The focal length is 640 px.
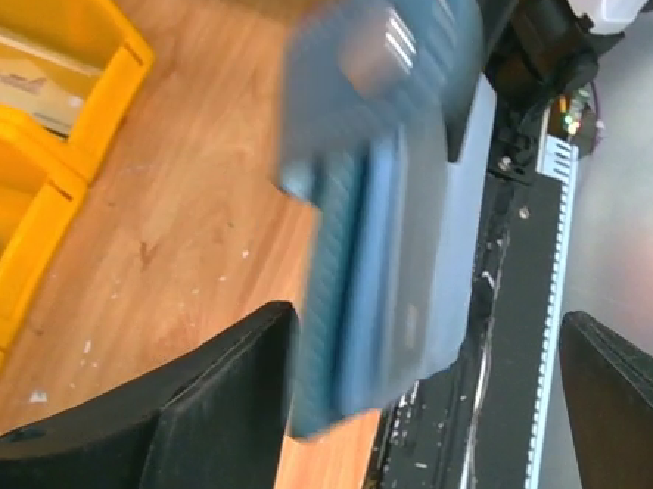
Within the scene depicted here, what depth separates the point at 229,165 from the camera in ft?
1.733

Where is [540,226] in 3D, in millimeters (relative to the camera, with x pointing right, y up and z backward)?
(202, 17, -580)

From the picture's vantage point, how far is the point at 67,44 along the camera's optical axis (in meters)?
0.512

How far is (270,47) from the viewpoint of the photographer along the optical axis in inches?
22.74

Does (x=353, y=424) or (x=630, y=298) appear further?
(x=630, y=298)

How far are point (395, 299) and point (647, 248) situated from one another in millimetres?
578

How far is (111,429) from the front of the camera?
83 mm

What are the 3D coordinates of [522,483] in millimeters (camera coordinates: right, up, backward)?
(156, -191, -489)

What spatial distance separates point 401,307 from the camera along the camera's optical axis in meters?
0.127

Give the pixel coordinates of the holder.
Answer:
(378,173)

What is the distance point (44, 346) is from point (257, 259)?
0.502 feet

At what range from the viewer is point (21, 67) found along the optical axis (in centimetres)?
50.4

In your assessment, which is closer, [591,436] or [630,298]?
[591,436]

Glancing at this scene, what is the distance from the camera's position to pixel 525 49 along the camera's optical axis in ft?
1.760

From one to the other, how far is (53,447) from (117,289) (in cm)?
41.6

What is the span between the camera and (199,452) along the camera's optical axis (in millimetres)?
92

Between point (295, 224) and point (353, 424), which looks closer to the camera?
point (353, 424)

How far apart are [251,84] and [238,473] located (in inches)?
19.07
